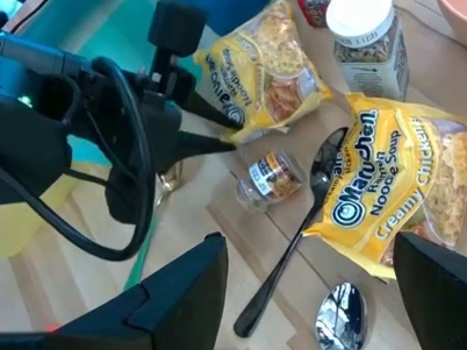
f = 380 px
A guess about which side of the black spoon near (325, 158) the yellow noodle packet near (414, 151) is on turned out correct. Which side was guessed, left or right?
right
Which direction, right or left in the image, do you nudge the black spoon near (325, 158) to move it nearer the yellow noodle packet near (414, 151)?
right
